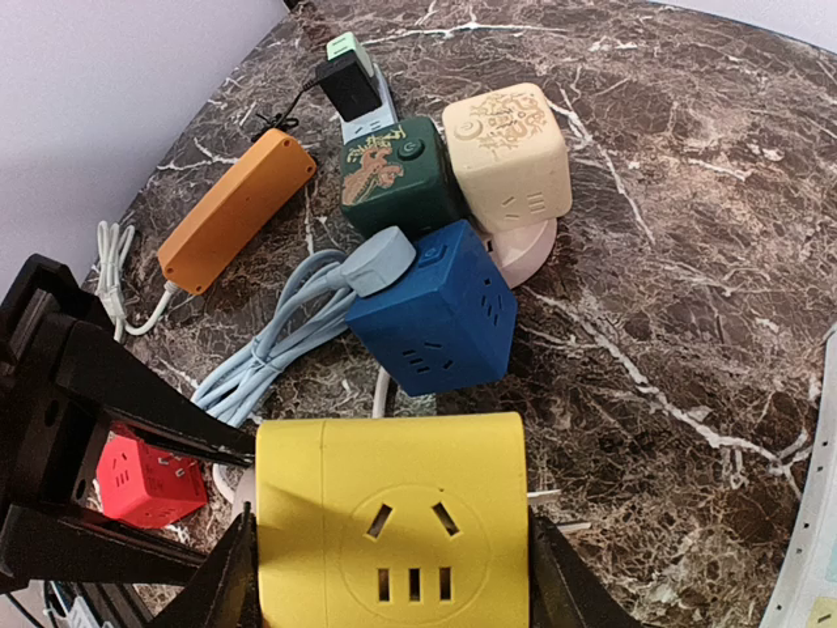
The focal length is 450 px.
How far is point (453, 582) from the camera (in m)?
0.080
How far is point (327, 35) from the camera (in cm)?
48.8
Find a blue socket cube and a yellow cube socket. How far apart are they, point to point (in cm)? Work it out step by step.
Blue socket cube: at (440, 327), depth ≈ 19.6 cm
Yellow cube socket: at (394, 520), depth ≈ 8.5 cm
Difference in the image plane ≈ 4.0 cm
Depth difference = 19.6 − 8.5 = 11.1 cm
Distance = √(difference in the image plane² + depth difference²) = √(4.0² + 11.1²) = 11.8 cm
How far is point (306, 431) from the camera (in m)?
0.092
